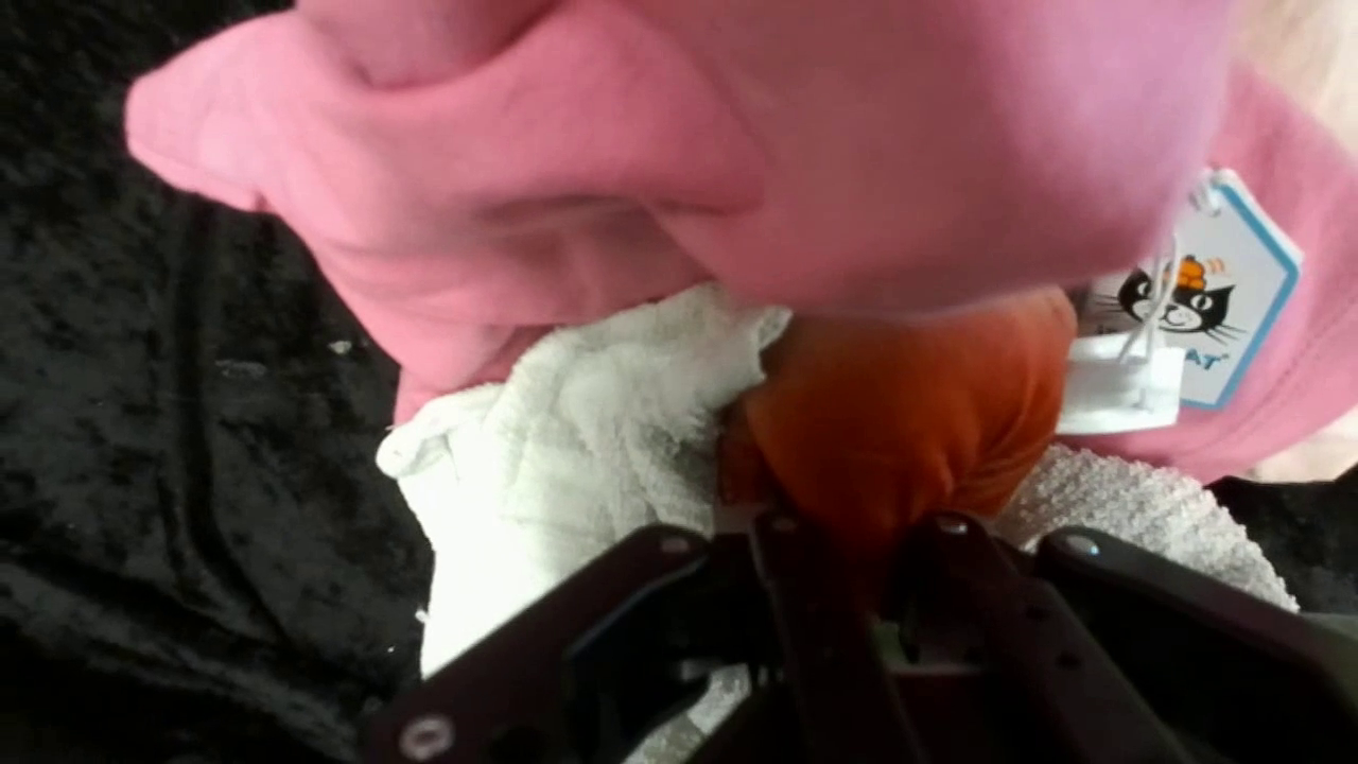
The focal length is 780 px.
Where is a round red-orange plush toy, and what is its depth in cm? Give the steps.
Location: (898, 417)
Endpoints: (721, 458), (1056, 421)
Size in pixels = sqrt((1056 - 721)^2 + (458 - 421)^2) = 337 px
True size: about 6.0 cm
Depth = focal length * true size / size in pixels = 780 * 6.0 / 337 = 13.9 cm
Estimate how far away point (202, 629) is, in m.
0.22
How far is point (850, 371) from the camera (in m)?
0.13
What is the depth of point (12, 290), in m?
0.21
